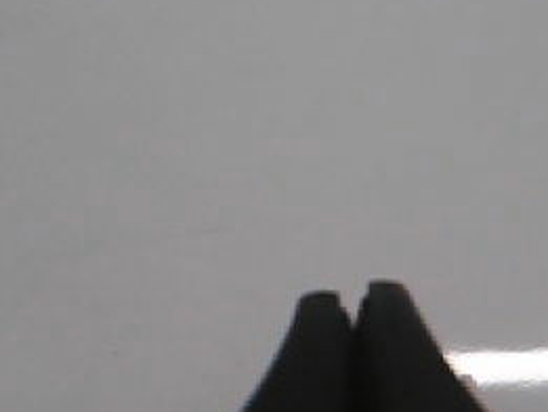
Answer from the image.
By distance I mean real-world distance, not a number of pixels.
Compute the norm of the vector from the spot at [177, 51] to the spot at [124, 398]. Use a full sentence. Taking depth into account, the spot at [177, 51] and the spot at [124, 398] are 10 cm apart.
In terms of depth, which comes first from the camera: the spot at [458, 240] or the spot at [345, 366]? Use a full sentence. Of the spot at [458, 240] and the spot at [345, 366], the camera is closer to the spot at [345, 366].
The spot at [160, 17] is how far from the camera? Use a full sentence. The camera sees the spot at [160, 17] at a depth of 30 cm.
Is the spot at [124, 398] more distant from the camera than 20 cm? Yes.
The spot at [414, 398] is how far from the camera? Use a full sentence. The spot at [414, 398] is at a depth of 9 cm.
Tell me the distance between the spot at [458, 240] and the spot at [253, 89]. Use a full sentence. In the real scene, the spot at [458, 240] and the spot at [253, 89] are separated by 7 cm, point to point.
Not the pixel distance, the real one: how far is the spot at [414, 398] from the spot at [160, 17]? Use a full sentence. Measured in 3D, the distance from the spot at [414, 398] to the spot at [160, 17] is 23 cm.
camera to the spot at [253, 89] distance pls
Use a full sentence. The range from the camera to the spot at [253, 89] is 29 cm.
